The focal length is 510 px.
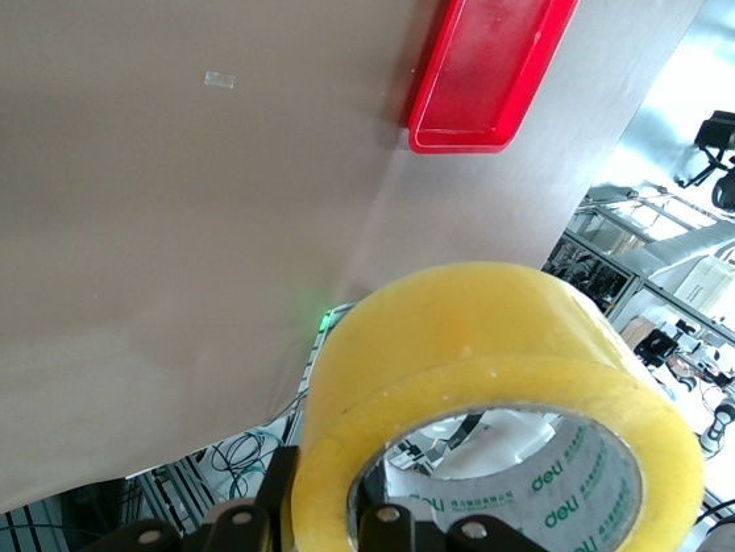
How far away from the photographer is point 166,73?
1.549 feet

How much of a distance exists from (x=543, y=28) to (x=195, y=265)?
62.7cm

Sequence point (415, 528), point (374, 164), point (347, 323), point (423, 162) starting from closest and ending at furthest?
point (415, 528)
point (347, 323)
point (374, 164)
point (423, 162)

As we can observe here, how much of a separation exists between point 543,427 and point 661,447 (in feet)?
0.221

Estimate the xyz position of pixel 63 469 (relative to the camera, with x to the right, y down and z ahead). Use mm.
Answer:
(-424, 270, 697)

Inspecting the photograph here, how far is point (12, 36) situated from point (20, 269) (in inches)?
8.59

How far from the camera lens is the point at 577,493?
0.165 m

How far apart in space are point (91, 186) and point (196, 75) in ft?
0.485

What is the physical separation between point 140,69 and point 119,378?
40.3 centimetres

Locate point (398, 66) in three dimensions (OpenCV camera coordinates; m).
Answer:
(0.039, -0.268, 0.654)

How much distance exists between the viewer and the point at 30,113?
42.0cm

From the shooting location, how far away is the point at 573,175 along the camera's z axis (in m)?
1.224

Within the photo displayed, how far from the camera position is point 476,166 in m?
0.918

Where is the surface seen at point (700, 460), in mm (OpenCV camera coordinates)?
(84, 47, 129)

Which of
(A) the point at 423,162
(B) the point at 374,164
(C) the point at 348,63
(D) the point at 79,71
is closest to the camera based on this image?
(D) the point at 79,71

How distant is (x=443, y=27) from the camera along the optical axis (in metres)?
0.645

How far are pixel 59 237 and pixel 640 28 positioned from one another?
1.076 m

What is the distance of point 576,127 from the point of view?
1080mm

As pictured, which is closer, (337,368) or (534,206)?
(337,368)

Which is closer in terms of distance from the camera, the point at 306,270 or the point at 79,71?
the point at 79,71

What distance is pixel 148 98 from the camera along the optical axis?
474 millimetres

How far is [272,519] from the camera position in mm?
124

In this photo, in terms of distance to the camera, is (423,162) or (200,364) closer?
(200,364)
